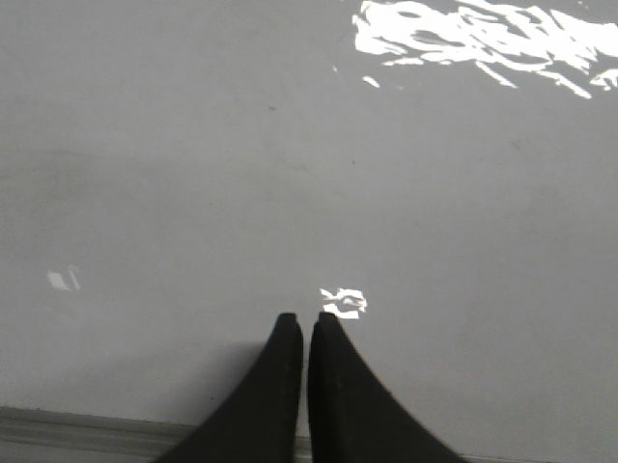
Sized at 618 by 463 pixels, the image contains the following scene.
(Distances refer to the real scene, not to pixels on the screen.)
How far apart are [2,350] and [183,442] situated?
4.14 inches

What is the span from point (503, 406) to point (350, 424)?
0.097m

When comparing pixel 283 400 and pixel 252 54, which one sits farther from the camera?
pixel 252 54

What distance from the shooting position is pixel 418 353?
0.146 m

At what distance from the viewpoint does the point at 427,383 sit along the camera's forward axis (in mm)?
146

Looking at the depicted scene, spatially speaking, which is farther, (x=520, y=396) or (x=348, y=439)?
(x=520, y=396)

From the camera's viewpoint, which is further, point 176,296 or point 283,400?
point 176,296

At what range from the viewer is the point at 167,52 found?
15.2 cm

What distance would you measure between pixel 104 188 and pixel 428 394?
11.7cm

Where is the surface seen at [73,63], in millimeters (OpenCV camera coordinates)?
(-74, -47, 151)

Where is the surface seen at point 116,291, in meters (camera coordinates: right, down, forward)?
(-0.058, 0.024, 0.144)

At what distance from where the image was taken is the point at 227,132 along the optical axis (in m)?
0.150

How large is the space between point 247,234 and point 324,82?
55mm

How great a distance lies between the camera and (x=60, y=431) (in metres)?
0.136

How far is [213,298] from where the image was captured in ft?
0.475

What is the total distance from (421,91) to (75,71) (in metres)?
0.109

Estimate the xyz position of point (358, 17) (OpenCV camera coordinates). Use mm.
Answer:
(16, -63, 156)

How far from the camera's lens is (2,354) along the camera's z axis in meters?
0.140

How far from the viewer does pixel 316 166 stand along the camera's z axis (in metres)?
0.150

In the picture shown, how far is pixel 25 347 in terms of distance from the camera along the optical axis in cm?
14.1

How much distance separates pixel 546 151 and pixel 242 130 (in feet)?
0.317
